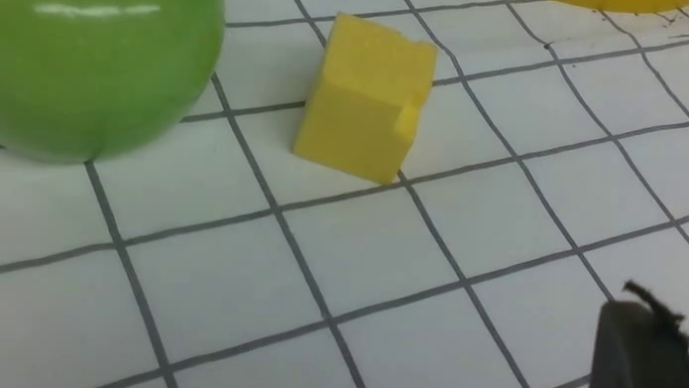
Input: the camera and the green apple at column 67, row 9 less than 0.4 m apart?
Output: Yes.
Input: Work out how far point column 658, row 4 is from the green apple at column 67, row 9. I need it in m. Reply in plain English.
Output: That's roughly 0.281 m.
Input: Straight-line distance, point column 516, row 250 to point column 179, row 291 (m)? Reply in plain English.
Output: Around 0.110 m, point to point.
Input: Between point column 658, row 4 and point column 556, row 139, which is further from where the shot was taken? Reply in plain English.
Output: That's point column 658, row 4.
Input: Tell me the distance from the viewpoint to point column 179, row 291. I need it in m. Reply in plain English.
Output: Maybe 0.241 m.
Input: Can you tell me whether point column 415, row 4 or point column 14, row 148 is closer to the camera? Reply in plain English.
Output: Point column 14, row 148 is the nearer one.
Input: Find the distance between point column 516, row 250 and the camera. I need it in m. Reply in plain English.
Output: The camera is 0.288 m from point column 516, row 250.
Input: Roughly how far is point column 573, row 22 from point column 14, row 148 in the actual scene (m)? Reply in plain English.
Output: My estimate is 0.242 m.
